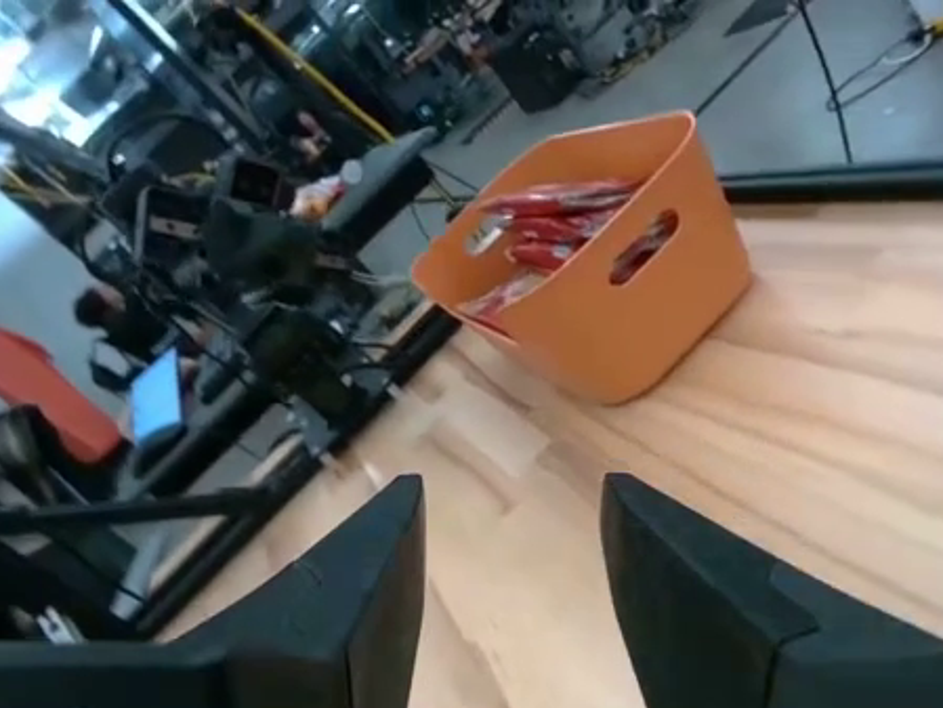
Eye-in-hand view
- end effector lateral offset to the bags at <547, 217>: Right by 56 millimetres.
- end effector lateral offset to the bin at <631, 284>: Right by 97 millimetres.
- range to the bags at <547, 217>: 508 millimetres.
- the bin at <631, 284> distance along gripper axis: 321 millimetres.
